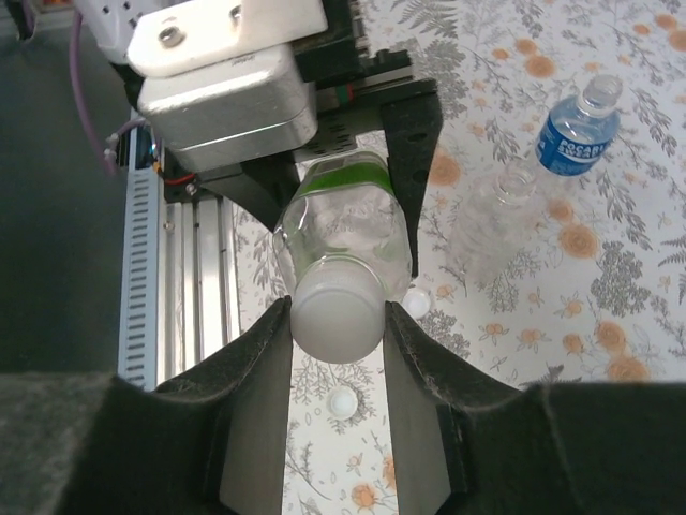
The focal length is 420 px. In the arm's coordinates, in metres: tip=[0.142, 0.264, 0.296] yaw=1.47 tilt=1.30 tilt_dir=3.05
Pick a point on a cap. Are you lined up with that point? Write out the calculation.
Cap: pixel (339, 299)
Where the gripper would land if it went straight down: (340, 310)
Error right in the picture ≈ 0.000 m
Error up in the picture ≈ -0.002 m
Picture right, in the arm's axes = (cos(yaw), sin(yaw)) = (cos(1.47), sin(1.47)) = (0.101, 0.995)
Picture up, in the arm's axes = (-sin(yaw), cos(yaw)) = (-0.995, 0.101)
Move = error right * picture right + error up * picture up = 0.000 * (0.101, 0.995) + (-0.002) * (-0.995, 0.101) = (0.002, 0.000) m
Goal = tip + move = (0.142, 0.264) + (0.002, 0.000) = (0.144, 0.264) m
Length of the move = sqrt(0.002^2 + 0.000^2) = 0.002 m
Lined up (within 0.02 m)? 0.002 < 0.02, so yes
